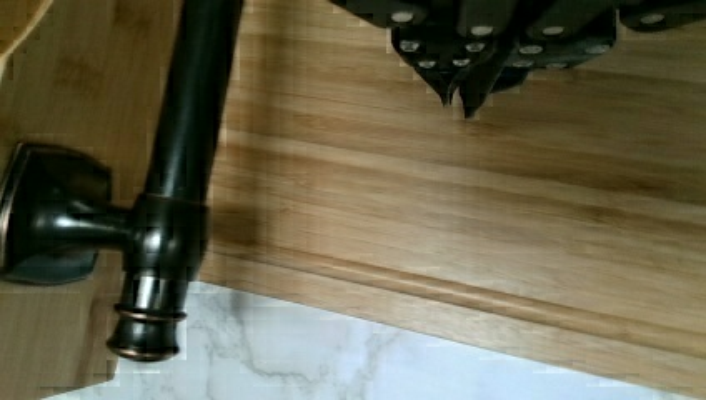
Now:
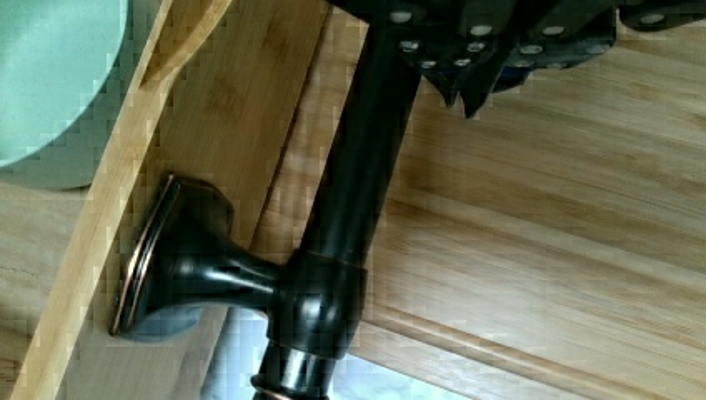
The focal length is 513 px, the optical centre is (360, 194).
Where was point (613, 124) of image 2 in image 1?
[346, 43]
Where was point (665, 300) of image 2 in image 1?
[391, 190]
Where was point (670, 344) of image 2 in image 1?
[396, 227]
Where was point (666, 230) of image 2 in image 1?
[391, 130]
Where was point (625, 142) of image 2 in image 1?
[356, 58]
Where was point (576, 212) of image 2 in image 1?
[319, 125]
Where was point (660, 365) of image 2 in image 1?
[389, 246]
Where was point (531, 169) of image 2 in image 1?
[282, 92]
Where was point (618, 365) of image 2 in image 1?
[355, 250]
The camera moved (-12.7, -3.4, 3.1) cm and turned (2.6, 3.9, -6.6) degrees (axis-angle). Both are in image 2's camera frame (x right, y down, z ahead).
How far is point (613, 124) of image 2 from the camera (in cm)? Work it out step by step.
Same point in image 1: (346, 43)
Lens distortion: small
With the camera's turn undone = (346, 43) rotated by (-2.6, -3.9, 6.6) degrees = (327, 65)
Disparity in x = 327 - 613 = -286 px
Pixels from centre = 327 - 360 = -33 px
Depth = (focal length * move right - pixels from centre * move ahead) / disparity = (513 * (-12.7) - (-33) * 3.1) / (-286) = (-6515.1 - (-102.3)) / (-286) = -6412.8 / (-286) = 22.4 cm
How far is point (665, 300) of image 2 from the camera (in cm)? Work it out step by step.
Same point in image 1: (391, 190)
Lens distortion: small
With the camera's turn undone = (391, 190) rotated by (-2.6, -3.9, 6.6) degrees = (355, 215)
Disparity in x = 355 - 665 = -310 px
Pixels from centre = 355 - 360 = -5 px
Depth = (focal length * move right - pixels from centre * move ahead) / disparity = (513 * (-12.7) - (-5) * 3.1) / (-310) = (-6515.1 - (-15.5)) / (-310) = -6499.6 / (-310) = 21.0 cm
